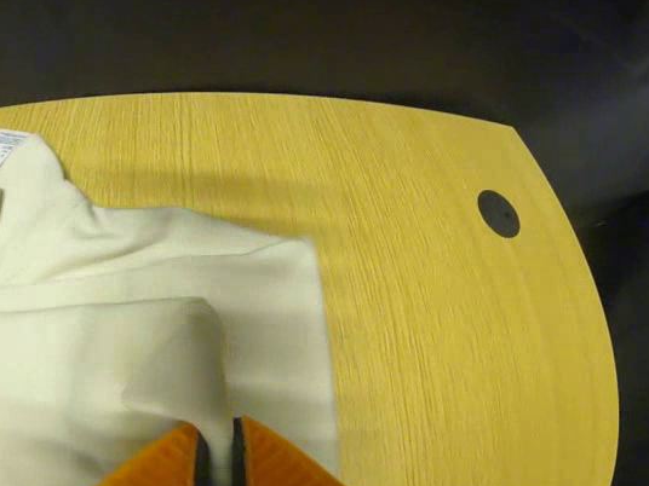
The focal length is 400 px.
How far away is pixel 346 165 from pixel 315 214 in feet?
0.20

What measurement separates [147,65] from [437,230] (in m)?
0.26

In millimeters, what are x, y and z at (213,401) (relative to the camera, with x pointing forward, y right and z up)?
(132, -40, -70)

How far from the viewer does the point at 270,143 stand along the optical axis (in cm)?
28.7

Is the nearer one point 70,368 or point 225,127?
point 70,368

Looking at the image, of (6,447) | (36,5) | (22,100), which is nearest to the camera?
(6,447)

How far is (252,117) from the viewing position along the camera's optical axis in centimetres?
29.4

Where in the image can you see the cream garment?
(256, 306)

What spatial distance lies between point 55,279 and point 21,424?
9.6 cm

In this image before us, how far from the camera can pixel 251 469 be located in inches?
3.84

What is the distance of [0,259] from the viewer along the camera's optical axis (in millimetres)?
174

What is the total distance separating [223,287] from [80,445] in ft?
0.39

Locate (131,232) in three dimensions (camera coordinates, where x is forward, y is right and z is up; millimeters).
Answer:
(200, -108, 8)

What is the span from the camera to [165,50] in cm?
22.3

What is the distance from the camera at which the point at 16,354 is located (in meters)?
0.14

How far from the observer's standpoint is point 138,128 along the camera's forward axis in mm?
260

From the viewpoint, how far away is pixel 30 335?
0.485 feet

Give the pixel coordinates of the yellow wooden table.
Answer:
(423, 329)

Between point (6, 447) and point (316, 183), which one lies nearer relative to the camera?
point (6, 447)
